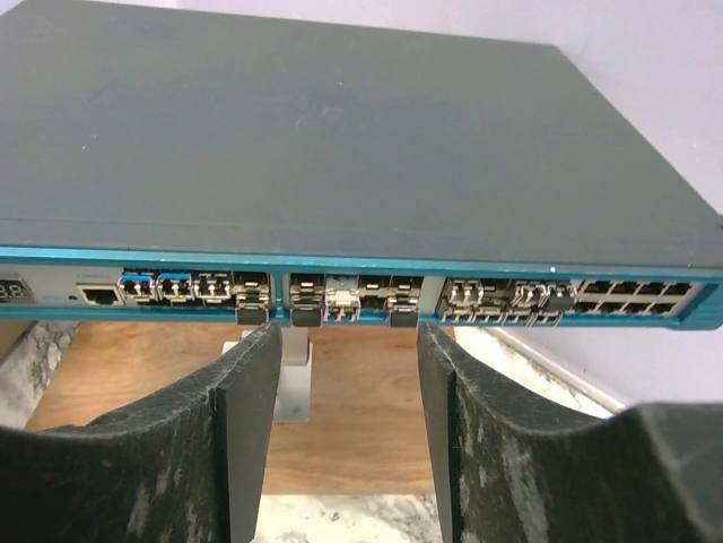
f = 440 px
<question>From this vantage point, how far off is the spot at (144,308), in cm? Round it. Answer in JSON.</question>
<answer>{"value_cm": 20}</answer>
<question>distance from the spot at (144,308) to the spot at (359,436), in cm? Round it. Answer in JSON.</question>
<answer>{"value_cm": 29}</answer>
<question>The spot at (562,412) and the spot at (359,436): which is further from the camera? Answer in JSON.</question>
<answer>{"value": "spot at (359,436)"}</answer>
<question>Given the spot at (385,324) and the spot at (411,351), return the one closer to the camera. Answer in JSON.</question>
<answer>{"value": "spot at (385,324)"}</answer>
<question>Could you estimate how far the spot at (389,260) is from the camera, in cm? Round it. Answer in JSON.</question>
<answer>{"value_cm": 19}</answer>
<question>camera to the spot at (240,329) distance pls
Give it in cm. Round it. Answer in JSON.</question>
<answer>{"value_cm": 52}</answer>
